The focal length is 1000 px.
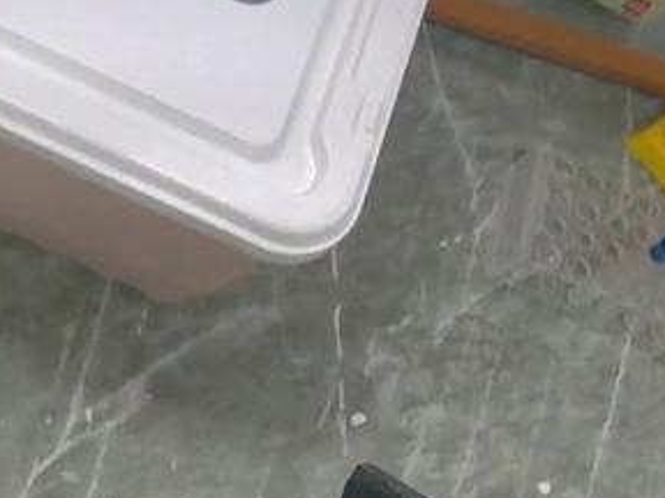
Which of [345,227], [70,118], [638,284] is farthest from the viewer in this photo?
[638,284]

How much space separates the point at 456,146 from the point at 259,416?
0.21 meters

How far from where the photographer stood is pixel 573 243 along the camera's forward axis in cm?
63.7

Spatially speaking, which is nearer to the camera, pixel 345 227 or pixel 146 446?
pixel 345 227

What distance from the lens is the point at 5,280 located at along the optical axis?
0.48 metres

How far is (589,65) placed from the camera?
67.5cm

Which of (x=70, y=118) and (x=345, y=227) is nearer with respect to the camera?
(x=70, y=118)

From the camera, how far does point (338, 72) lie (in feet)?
1.35

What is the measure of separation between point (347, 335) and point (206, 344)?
8.1cm

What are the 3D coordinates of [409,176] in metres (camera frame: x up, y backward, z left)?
(0.041, -0.607, -0.041)

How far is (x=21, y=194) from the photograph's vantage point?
0.42 meters

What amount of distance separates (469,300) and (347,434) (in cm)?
11.4

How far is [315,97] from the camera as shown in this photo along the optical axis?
0.41 metres

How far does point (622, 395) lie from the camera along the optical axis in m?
0.61

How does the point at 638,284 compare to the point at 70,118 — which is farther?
the point at 638,284

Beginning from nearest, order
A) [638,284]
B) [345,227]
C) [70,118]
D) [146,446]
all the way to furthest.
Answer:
[70,118] → [345,227] → [146,446] → [638,284]

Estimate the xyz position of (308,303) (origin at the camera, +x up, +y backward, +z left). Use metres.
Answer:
(-0.029, -0.548, 0.015)

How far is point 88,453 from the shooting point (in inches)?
18.33

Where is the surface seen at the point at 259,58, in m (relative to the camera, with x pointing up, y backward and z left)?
(0.073, -0.397, 0.030)

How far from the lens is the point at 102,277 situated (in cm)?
50.2

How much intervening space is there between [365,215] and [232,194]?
220 millimetres

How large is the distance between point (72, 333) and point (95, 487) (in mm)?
78

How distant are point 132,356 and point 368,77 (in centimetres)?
18.0
